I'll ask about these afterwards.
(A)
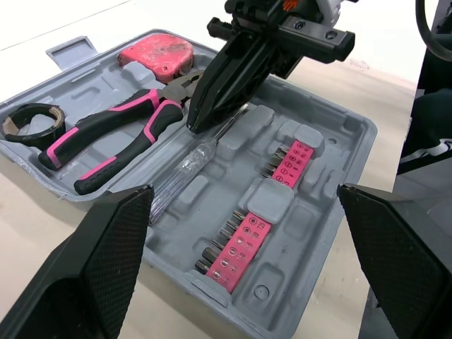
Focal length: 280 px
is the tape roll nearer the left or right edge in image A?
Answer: left
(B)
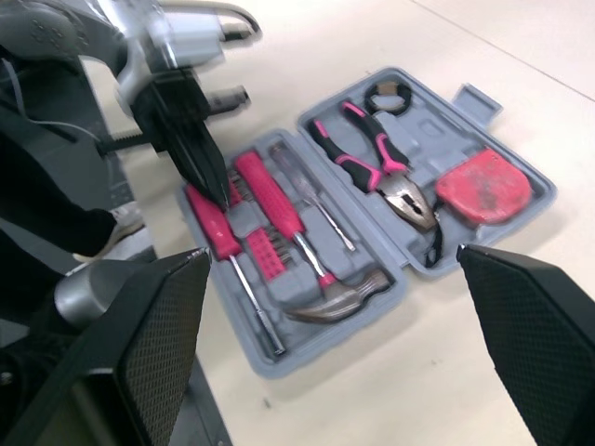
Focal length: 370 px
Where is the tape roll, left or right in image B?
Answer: right
